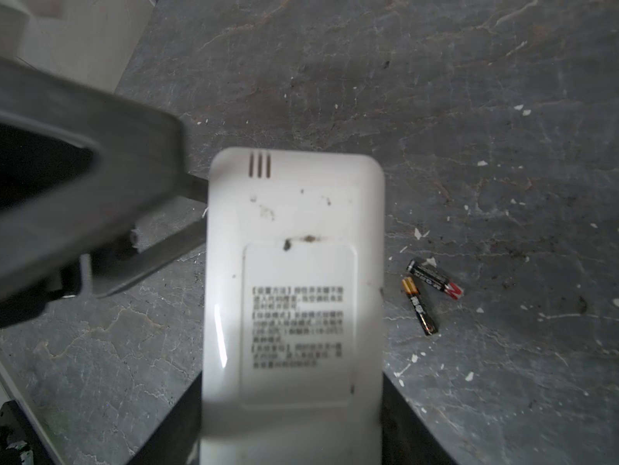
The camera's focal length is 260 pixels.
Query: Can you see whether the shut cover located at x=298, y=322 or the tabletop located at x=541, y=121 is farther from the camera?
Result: That would be the tabletop.
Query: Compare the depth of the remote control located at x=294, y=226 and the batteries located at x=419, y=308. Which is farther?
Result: The batteries are further away.
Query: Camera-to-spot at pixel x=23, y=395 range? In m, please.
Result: The spot at pixel x=23, y=395 sits about 0.354 metres away.
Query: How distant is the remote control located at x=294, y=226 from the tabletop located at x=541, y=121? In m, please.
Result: approx 0.261 metres
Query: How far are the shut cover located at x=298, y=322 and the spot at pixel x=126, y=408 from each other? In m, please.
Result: Best guess: 0.348 metres.
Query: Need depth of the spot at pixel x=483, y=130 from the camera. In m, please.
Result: Roughly 0.236 metres from the viewpoint.
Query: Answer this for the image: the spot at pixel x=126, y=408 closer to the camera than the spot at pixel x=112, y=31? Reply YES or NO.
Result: YES
